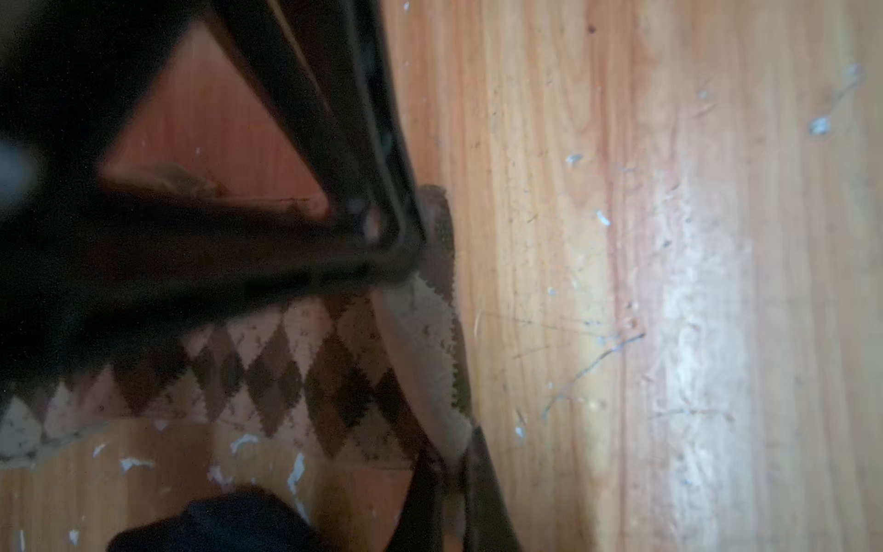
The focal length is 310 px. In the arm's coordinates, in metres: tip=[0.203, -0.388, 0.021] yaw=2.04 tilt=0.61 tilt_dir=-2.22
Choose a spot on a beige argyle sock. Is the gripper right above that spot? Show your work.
Beige argyle sock: pixel (306, 364)
Spot straight below the gripper: (445, 444)
Gap right in the image: about -0.056 m
Gap up in the image: about 0.018 m
Image right, in the arm's axes = (cos(yaw), sin(yaw)) = (cos(2.04), sin(2.04)) = (-0.452, 0.892)
Image up, in the arm's axes = (-sin(yaw), cos(yaw)) = (-0.892, -0.452)
Move = gap right * image right + gap up * image up = -0.056 * (-0.452, 0.892) + 0.018 * (-0.892, -0.452) = (0.009, -0.058) m
New position = tip + move = (0.203, -0.388) + (0.009, -0.058) = (0.212, -0.446) m
Distance to move = sqrt(0.009^2 + (-0.058)^2) = 0.059 m
Lined up (within 0.02 m)? 0.059 >= 0.02, so no
